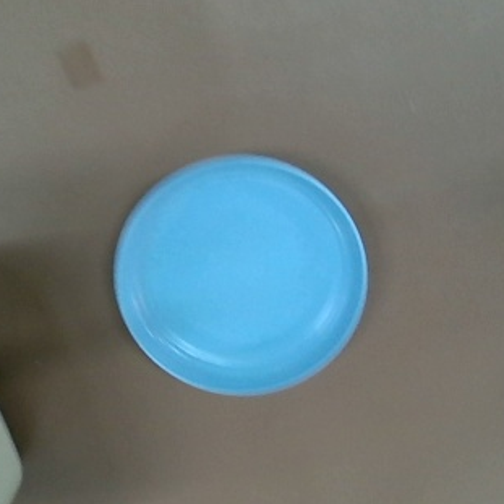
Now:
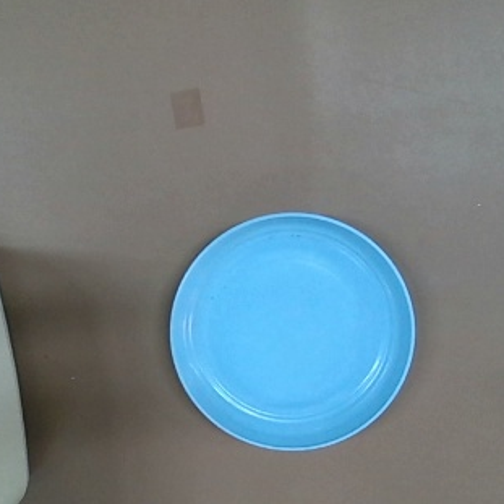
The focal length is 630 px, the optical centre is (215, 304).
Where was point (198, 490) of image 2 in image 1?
[186, 439]
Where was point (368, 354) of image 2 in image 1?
[323, 282]
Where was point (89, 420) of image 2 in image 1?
[65, 398]
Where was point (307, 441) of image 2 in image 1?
[279, 378]
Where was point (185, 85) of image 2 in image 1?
[71, 40]
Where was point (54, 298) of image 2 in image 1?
out of view
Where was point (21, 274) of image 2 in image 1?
out of view
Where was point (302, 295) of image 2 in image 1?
[244, 238]
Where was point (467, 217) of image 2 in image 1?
[401, 122]
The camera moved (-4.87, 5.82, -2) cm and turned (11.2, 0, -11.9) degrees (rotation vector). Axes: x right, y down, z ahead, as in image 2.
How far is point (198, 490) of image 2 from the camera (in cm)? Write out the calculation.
Match in image 1: (186, 439)
Lens distortion: small
With the camera's turn undone = (186, 439) rotated by (-11.2, 0, 11.9) degrees = (142, 565)
Shift in y = 565 - 490 = 75 px
Pixels from centre = 565 - 304 = 261 px
Depth = (focal length * move down - pixels from centre * move ahead) / shift = (630 * 5.82 - 261 * (-2)) / 75 = (3666.6 - (-522)) / 75 = 4188.6 / 75 = 55.8 cm
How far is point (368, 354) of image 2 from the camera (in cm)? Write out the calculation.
Match in image 1: (323, 282)
Lens distortion: small
With the camera's turn undone = (323, 282) rotated by (-11.2, 0, 11.9) degrees = (314, 428)
Shift in y = 428 - 354 = 74 px
Pixels from centre = 428 - 304 = 124 px
Depth = (focal length * move down - pixels from centre * move ahead) / shift = (630 * 5.82 - 124 * (-2)) / 74 = (3666.6 - (-248)) / 74 = 3914.6 / 74 = 52.9 cm
